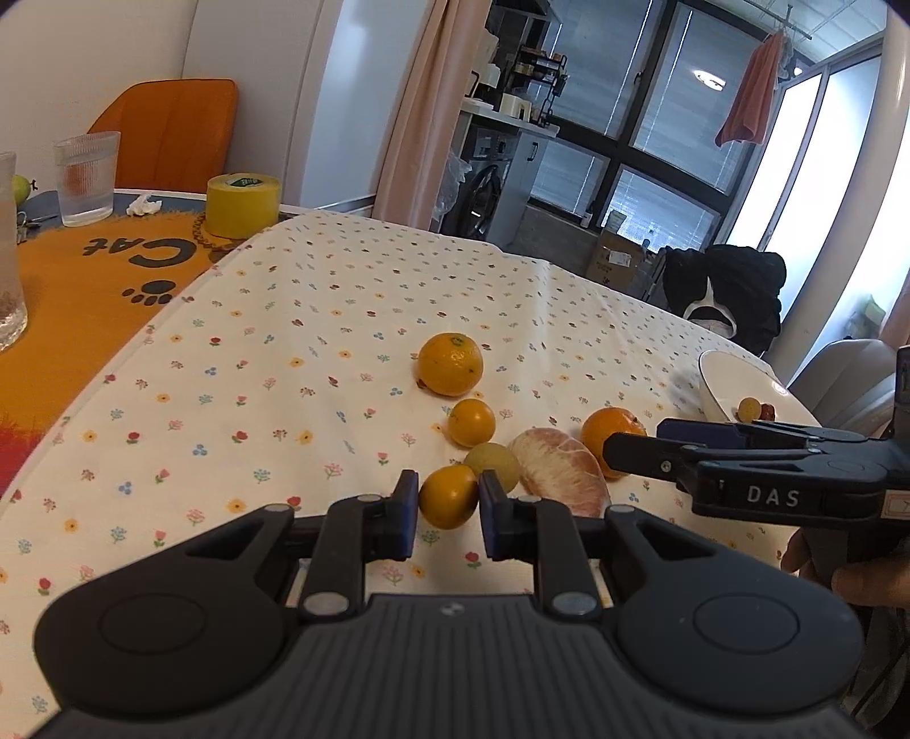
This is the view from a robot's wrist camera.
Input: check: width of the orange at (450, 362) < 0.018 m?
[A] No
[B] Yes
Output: A
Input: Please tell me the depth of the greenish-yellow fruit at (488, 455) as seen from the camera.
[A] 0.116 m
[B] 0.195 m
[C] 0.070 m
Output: B
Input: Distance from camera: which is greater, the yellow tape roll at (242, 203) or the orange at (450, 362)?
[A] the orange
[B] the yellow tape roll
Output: B
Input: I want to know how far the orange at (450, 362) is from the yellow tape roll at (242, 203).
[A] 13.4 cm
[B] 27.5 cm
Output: B
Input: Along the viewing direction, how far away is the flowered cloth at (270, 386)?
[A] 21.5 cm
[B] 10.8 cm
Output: A
